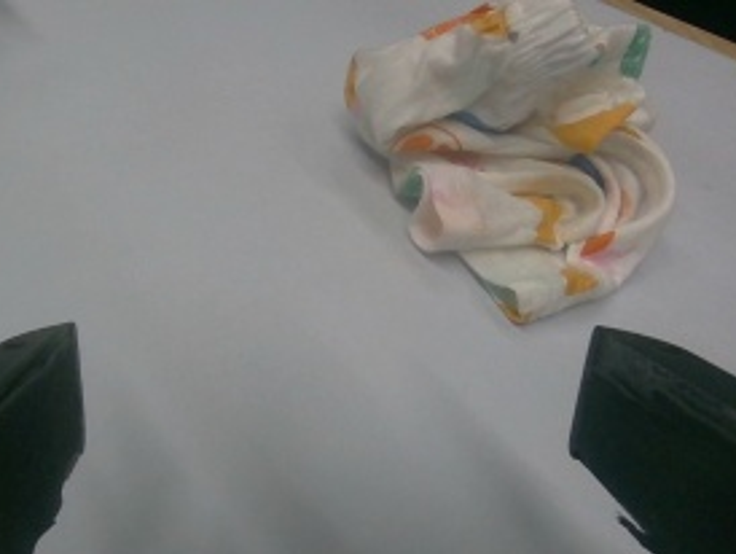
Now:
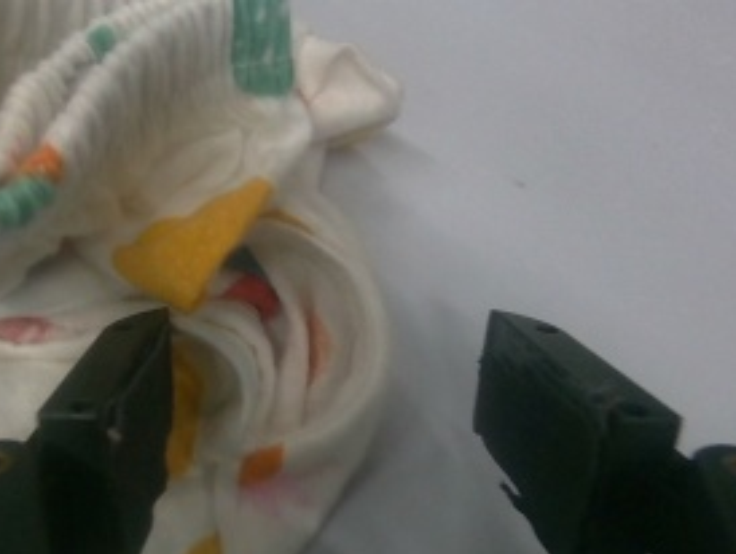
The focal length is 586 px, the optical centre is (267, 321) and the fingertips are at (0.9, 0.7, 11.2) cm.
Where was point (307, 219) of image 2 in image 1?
[639, 133]
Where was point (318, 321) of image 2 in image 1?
[625, 192]
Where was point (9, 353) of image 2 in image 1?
[472, 172]
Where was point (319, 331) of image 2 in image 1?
[625, 196]
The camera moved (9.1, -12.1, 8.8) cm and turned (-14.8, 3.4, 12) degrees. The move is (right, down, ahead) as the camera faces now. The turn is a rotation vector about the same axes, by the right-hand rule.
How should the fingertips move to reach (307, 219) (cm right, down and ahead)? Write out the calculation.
Match in image 1: (639, 133)
Lens distortion: small
With the camera's turn undone = (639, 133) rotated by (14.8, -3.4, -12) degrees = (573, -125)
Shift in y = -125 - 219 = -344 px
Pixels from centre = -125 - 321 = -446 px
Depth = (focal length * move down - pixels from centre * move ahead) / shift = (586 * (-12.1) - (-446) * 8.8) / (-344) = (-7090.6 - (-3924.8)) / (-344) = -3165.8 / (-344) = 9.2 cm
Right of the camera = (x - centre x) * depth / focal length = (307 - 267) * 9.2 / 586 = 0.6 cm
Down from the camera = (y - centre y) * depth / focal length = (219 - 321) * 9.2 / 586 = -1.6 cm
From the fingertips = (right, down, depth) - fingertips = (0.6, -1.6, 9.2) - (0.9, 0.7, 11.2) = (-0.3, -2.3, -2.0) cm
Between the fingers? no
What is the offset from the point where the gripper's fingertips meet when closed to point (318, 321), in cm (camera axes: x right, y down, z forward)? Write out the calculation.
Match in image 1: (625, 192)
Lens distortion: small
With the camera's turn undone = (625, 192) rotated by (14.8, -3.4, -12) degrees = (563, -49)
Shift in y = -49 - 321 = -370 px
Pixels from centre = -49 - 321 = -370 px
Depth = (focal length * move down - pixels from centre * move ahead) / shift = (586 * (-12.1) - (-370) * 8.8) / (-370) = (-7090.6 - (-3256)) / (-370) = -3834.6 / (-370) = 10.4 cm
Right of the camera = (x - centre x) * depth / focal length = (318 - 267) * 10.4 / 586 = 0.9 cm
Down from the camera = (y - centre y) * depth / focal length = (321 - 321) * 10.4 / 586 = 0.0 cm
From the fingertips = (right, down, depth) - fingertips = (0.9, 0.0, 10.4) - (0.9, 0.7, 11.2) = (0.0, -0.7, -0.8) cm
Between the fingers? yes
